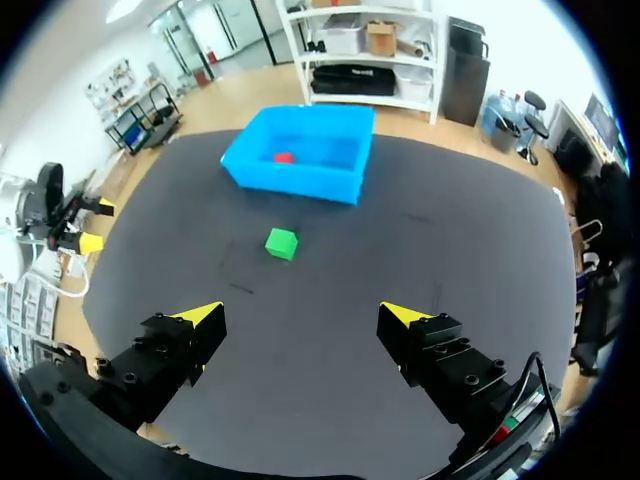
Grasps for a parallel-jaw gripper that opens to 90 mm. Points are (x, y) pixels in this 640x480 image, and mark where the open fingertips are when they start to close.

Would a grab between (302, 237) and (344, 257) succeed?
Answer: No

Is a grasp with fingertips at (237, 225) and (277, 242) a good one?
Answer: No

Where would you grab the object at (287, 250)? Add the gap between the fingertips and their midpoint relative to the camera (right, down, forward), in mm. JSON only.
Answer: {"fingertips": [[261, 238], [308, 257]], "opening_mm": 79, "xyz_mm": [-35, 19, 291]}

